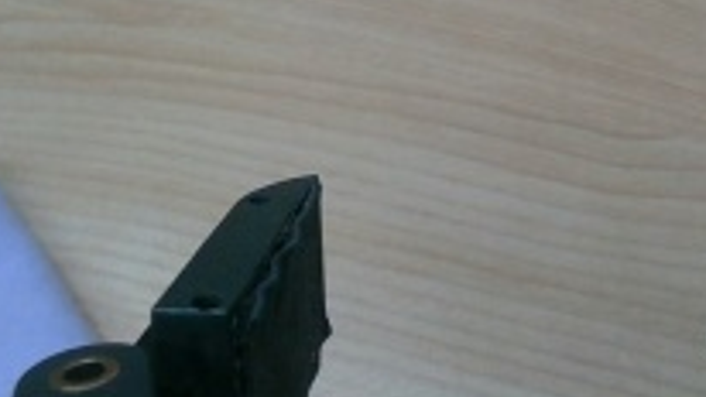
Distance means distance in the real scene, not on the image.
Give an estimate of the distance between the spot at [676, 128] and the spot at [59, 165].
roughly 6.3 inches
the depth at the spot at [169, 244]?
roughly 7.3 inches
Distance of the spot at [700, 203] from the lens?
roughly 6.6 inches
between the spot at [18, 63] and the spot at [676, 128] which is further from camera
the spot at [18, 63]
Tell me whether the spot at [529, 261] is closer to the camera than the spot at [59, 165]. Return a boolean.
true
Give me the range from the camera to the spot at [515, 128].
roughly 7.5 inches
What distance separates the spot at [169, 244] from the spot at [700, 203]?
roughly 5.0 inches
